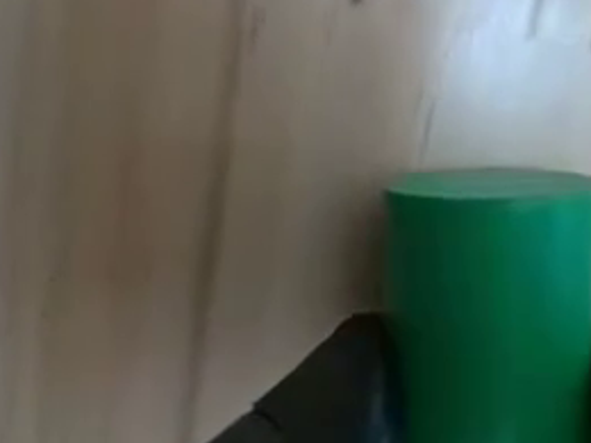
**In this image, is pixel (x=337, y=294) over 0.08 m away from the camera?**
yes

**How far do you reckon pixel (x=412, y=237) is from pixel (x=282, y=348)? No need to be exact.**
roughly 3 cm

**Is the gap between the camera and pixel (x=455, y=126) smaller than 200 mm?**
yes

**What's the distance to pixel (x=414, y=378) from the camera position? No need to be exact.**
roughly 9 cm

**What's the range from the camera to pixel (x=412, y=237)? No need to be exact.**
roughly 9 cm

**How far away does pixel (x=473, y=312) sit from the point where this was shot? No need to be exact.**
roughly 9 cm

